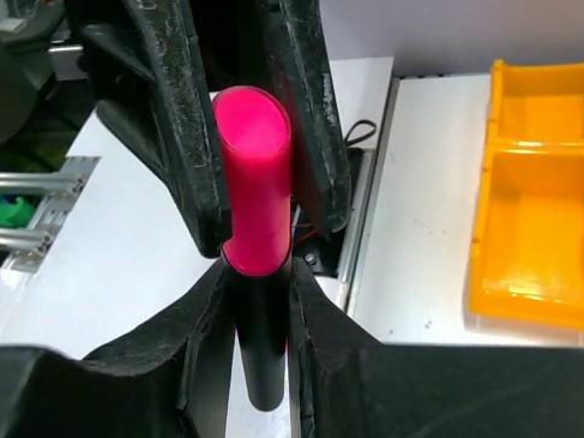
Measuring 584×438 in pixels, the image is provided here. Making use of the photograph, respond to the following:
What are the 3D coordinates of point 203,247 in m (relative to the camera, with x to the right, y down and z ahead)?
(-0.017, 0.006, 0.092)

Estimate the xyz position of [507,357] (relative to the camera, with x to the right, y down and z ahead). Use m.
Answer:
(0.016, 0.010, 0.035)

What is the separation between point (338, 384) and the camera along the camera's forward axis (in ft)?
0.141

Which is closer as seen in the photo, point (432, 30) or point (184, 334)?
point (184, 334)

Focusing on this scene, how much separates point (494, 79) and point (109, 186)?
2.016 ft

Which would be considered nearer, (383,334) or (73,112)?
(383,334)

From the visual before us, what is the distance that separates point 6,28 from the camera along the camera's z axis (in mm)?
2325

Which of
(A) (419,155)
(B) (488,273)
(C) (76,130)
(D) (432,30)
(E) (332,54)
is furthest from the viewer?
(C) (76,130)

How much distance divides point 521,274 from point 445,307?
0.288 feet

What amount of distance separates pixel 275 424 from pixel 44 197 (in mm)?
599

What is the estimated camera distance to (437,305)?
0.521 metres

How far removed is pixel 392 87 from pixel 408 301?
357 millimetres

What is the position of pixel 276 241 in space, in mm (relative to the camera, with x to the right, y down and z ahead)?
(-4, 5, 108)

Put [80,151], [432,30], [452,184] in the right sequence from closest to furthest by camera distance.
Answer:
[452,184]
[432,30]
[80,151]

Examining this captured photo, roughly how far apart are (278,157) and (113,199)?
2.438 ft

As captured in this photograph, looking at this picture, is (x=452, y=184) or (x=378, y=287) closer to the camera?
(x=378, y=287)

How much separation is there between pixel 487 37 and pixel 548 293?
0.391 m

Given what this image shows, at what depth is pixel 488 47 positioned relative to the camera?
69.3cm

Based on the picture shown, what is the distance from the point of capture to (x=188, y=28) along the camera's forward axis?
93mm

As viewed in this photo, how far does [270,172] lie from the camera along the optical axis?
93 millimetres

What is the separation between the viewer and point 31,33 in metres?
2.258

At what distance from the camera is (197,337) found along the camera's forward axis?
8.4cm

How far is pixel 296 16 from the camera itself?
3.83 inches
